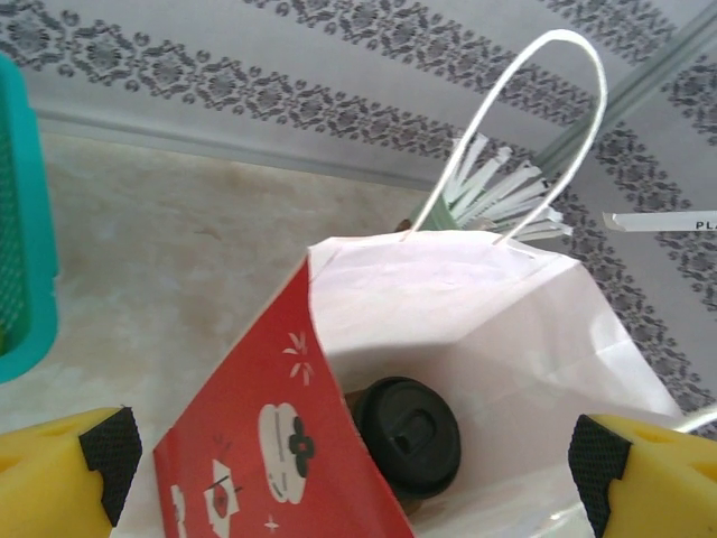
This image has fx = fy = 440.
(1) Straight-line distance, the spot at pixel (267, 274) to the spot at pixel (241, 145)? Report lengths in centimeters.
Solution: 20.5 centimeters
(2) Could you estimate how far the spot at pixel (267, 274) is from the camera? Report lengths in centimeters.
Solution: 48.0 centimeters
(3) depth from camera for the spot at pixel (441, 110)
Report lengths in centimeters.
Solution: 65.7 centimeters
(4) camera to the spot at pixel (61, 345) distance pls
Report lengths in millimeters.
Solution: 339 millimeters
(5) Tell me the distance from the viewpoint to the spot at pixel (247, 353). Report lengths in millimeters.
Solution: 202 millimeters
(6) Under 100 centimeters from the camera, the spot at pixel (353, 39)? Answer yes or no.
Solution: yes
